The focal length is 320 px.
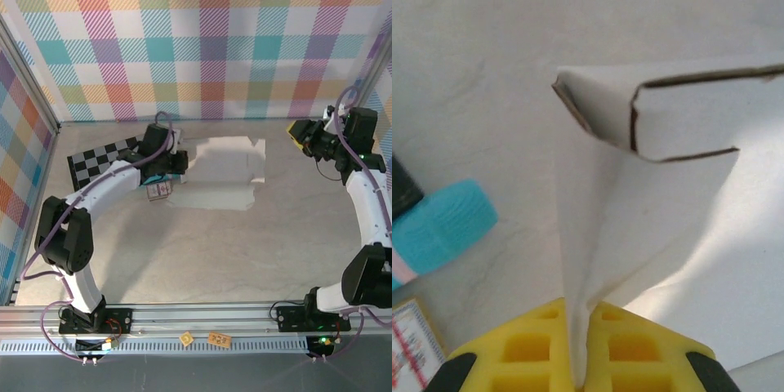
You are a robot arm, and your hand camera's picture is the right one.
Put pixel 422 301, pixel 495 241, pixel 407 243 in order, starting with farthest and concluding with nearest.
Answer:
pixel 495 241 > pixel 422 301 > pixel 407 243

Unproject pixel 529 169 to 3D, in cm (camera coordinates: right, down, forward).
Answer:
(-4.8, -2.2, 26.1)

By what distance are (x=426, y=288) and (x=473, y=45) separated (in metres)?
0.20

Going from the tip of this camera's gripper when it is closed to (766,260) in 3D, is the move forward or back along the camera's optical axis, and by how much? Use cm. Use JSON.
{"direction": "forward", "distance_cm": 3.7}

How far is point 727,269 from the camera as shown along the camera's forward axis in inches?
4.91

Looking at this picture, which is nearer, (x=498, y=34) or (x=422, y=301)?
(x=422, y=301)

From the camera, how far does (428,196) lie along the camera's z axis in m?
0.20

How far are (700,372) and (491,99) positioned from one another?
0.26 m

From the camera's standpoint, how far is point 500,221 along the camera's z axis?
0.24 metres

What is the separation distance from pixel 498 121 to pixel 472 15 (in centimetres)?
10.6

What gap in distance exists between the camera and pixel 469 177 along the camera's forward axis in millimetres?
243

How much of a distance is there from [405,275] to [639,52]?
0.969ft

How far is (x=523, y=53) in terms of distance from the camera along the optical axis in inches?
11.41

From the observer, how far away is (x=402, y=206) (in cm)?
18.5

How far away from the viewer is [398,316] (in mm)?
188

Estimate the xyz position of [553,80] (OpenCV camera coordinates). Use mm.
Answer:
(-32, -106, 292)

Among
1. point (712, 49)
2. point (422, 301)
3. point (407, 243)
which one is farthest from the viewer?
point (712, 49)

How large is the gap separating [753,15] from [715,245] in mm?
427

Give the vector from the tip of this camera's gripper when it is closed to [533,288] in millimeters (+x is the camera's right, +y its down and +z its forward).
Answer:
(-38, 33, 144)

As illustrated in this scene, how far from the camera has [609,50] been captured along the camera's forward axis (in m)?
0.32

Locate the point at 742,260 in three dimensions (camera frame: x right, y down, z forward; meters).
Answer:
(0.059, 0.025, 0.125)

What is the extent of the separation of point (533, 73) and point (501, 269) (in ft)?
0.57

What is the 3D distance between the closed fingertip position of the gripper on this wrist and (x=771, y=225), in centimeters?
8.1

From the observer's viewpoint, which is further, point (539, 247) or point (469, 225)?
point (539, 247)

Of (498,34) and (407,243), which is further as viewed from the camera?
(498,34)

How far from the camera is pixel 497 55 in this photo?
11.04 inches

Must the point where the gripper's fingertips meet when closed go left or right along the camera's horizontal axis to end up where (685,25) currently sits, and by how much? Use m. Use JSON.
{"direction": "right", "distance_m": 0.115}
